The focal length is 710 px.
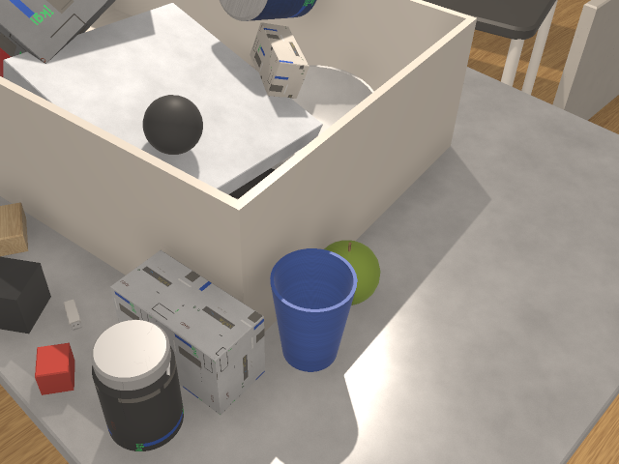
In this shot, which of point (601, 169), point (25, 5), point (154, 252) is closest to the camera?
point (154, 252)

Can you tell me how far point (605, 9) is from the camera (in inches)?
68.39

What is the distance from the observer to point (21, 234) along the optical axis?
27.90 inches

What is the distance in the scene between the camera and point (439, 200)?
31.71 inches

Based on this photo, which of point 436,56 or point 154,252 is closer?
point 154,252

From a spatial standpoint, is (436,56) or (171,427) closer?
(171,427)

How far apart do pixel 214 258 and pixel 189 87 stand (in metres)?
0.255

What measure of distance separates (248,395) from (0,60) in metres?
0.539

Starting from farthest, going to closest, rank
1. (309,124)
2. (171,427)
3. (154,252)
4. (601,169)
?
(601,169) → (309,124) → (154,252) → (171,427)

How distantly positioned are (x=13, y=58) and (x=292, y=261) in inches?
14.07

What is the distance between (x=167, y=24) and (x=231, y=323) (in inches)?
16.36

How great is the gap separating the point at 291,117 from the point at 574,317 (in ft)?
1.184

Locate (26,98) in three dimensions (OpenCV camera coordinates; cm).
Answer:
(-25.0, -11.8, 62.6)

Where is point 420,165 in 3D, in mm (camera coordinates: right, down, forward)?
(129, -77, 821)

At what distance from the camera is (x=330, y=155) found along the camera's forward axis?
0.613 m

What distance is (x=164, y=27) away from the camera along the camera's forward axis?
0.815 meters

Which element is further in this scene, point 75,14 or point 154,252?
point 75,14

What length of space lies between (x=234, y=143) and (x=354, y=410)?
29.8 cm

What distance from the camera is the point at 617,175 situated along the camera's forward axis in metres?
0.850

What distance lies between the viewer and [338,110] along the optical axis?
0.874m

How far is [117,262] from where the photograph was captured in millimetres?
700

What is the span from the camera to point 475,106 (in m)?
0.951

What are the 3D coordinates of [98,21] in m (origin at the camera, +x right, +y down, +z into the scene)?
(-0.324, -0.323, 1.086)
